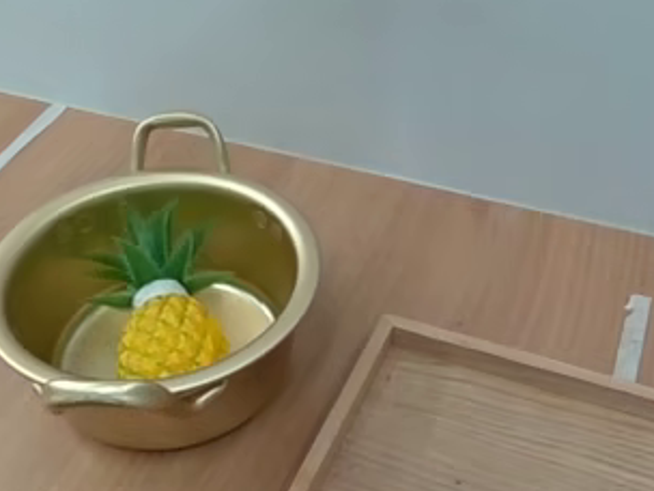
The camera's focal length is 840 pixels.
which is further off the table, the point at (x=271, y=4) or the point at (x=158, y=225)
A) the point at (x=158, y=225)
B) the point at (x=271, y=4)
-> B
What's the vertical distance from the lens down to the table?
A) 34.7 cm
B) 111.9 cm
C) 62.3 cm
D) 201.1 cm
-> A
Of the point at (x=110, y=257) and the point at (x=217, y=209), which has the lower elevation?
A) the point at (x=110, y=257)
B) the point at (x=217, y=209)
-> A
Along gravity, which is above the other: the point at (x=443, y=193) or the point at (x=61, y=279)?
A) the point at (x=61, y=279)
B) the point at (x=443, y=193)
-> A
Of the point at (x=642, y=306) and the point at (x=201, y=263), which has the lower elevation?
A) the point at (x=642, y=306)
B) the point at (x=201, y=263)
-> A
